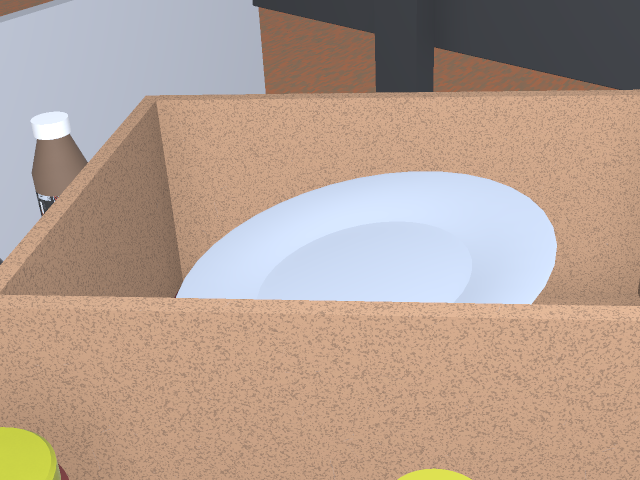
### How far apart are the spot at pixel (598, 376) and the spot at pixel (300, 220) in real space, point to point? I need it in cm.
28.6

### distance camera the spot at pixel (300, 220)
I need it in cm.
62.2

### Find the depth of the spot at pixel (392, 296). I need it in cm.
52.3

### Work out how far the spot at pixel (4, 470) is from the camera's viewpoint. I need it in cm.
38.7

